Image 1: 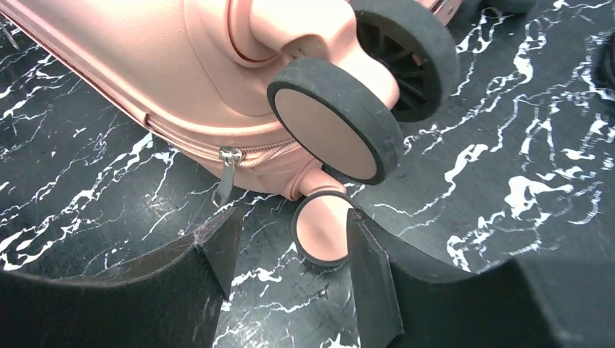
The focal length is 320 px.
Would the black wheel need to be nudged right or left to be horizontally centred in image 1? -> Left.
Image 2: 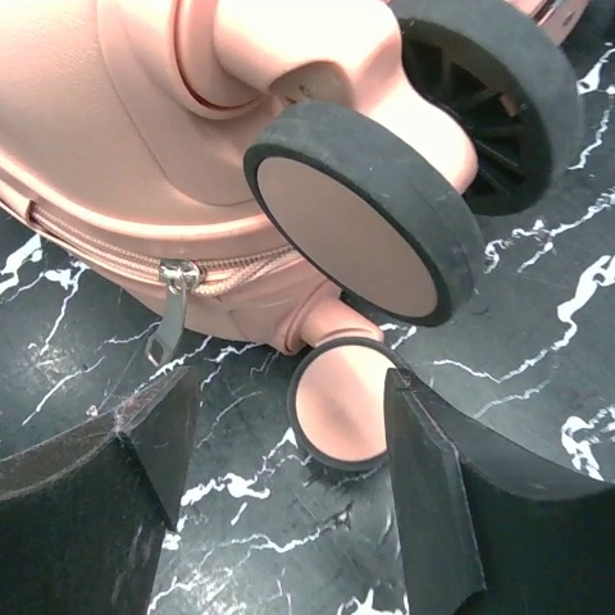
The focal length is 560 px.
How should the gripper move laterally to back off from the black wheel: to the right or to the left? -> Left.
